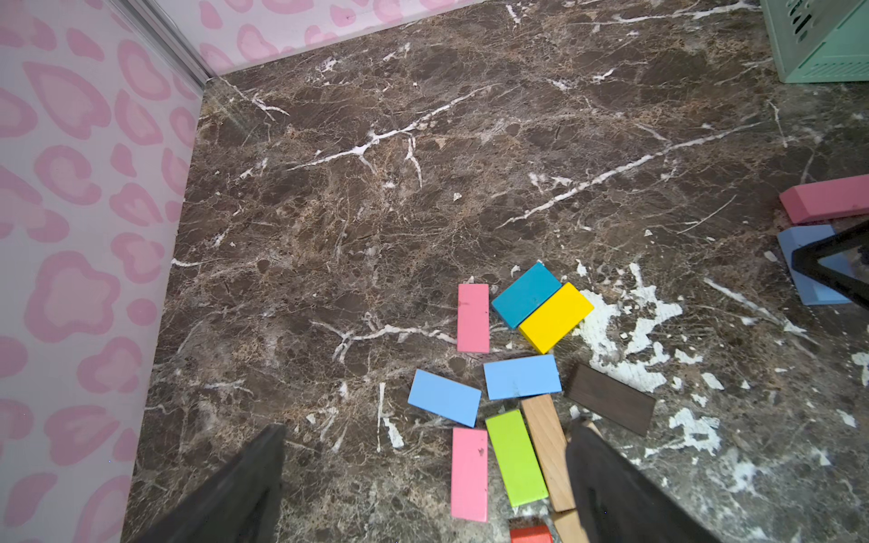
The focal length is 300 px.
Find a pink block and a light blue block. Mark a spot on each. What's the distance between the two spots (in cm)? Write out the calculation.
Pink block: at (469, 500), depth ≈ 23.7 cm
Light blue block: at (517, 378), depth ≈ 25.9 cm
Difference in the image plane ≈ 9.4 cm
Depth difference = 25.9 - 23.7 = 2.2 cm
Distance = √(difference in the image plane² + depth difference²) = √(9.4² + 2.2²) = 9.7 cm
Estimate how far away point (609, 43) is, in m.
0.370
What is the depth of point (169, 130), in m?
0.465
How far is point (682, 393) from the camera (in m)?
0.248
